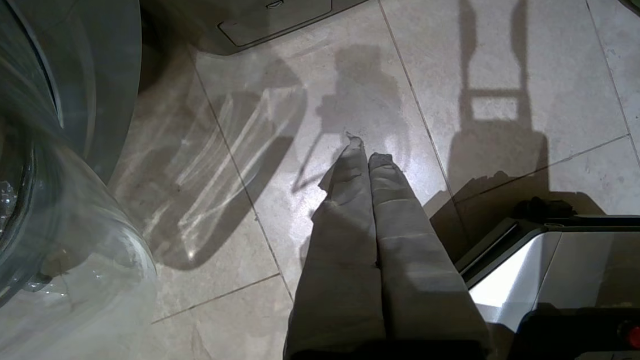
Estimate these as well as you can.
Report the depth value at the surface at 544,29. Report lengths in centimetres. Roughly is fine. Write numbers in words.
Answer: sixty-eight centimetres
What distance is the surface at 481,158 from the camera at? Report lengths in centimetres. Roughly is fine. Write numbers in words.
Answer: seventy centimetres
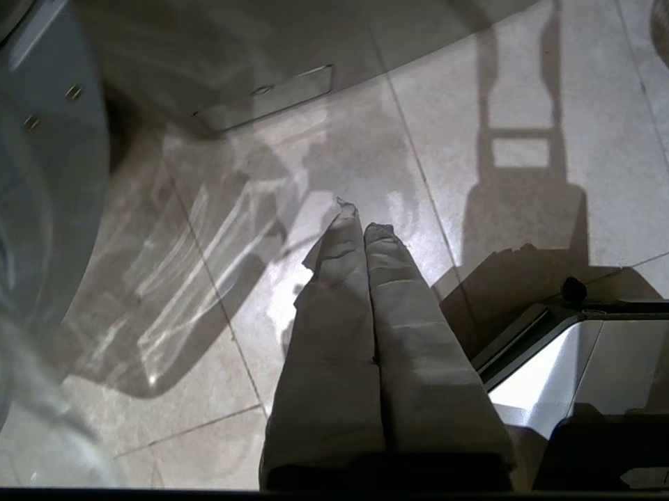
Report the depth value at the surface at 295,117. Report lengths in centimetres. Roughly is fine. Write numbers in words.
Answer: sixty-six centimetres
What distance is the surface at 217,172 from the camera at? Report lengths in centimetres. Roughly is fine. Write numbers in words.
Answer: sixty-six centimetres
